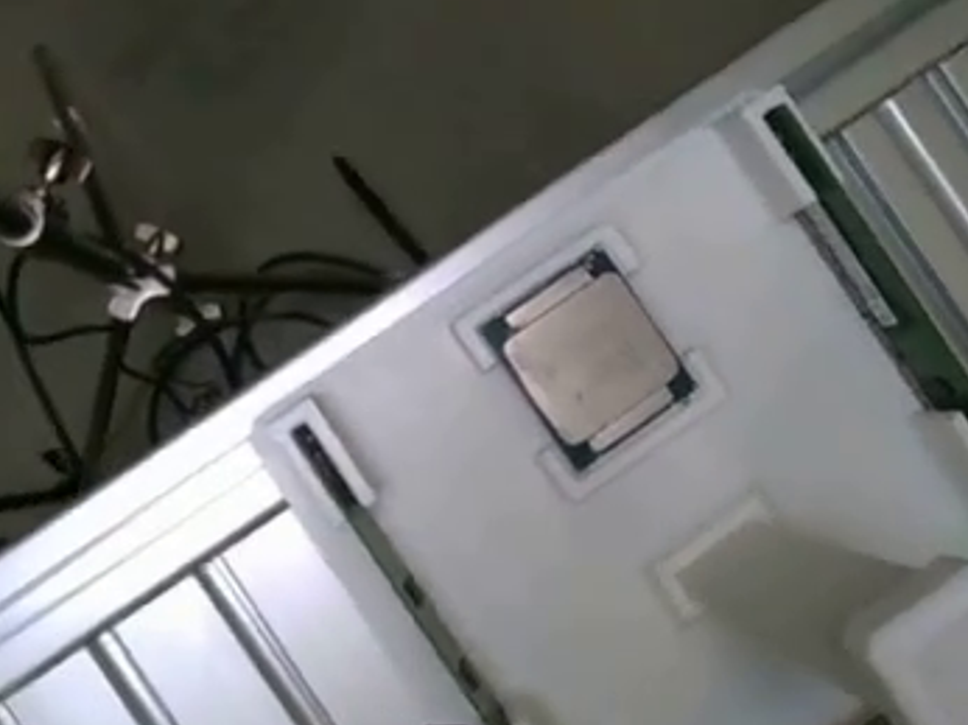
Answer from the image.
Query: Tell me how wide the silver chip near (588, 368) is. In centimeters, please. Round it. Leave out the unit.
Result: 4
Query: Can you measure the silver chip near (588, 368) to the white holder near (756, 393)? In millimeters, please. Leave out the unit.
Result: 56
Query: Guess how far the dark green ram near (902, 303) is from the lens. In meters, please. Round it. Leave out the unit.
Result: 0.32
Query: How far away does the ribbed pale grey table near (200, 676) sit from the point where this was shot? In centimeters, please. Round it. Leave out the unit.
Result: 34
